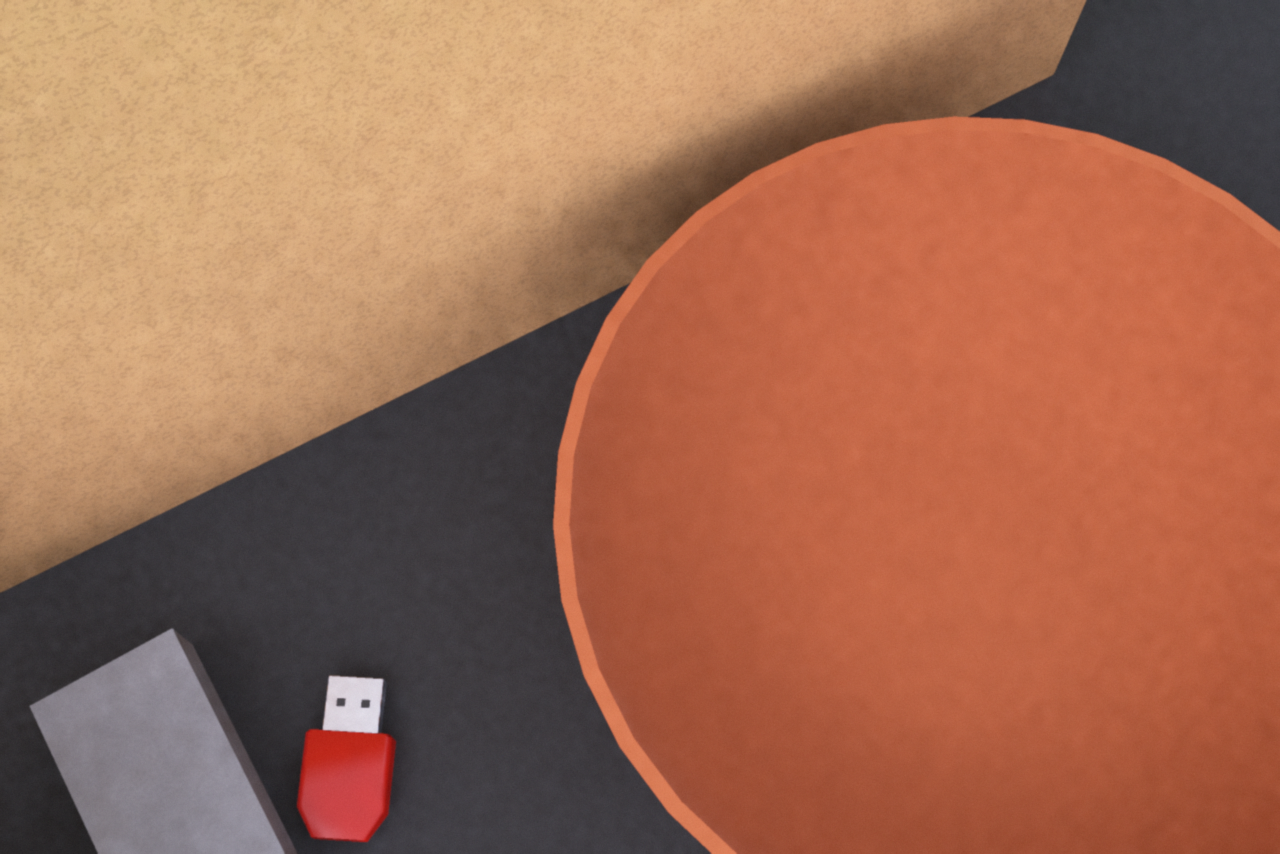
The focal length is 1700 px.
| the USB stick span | 3.4 centimeters |
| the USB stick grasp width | 1.9 centimeters |
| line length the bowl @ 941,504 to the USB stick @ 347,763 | 14.1 centimeters |
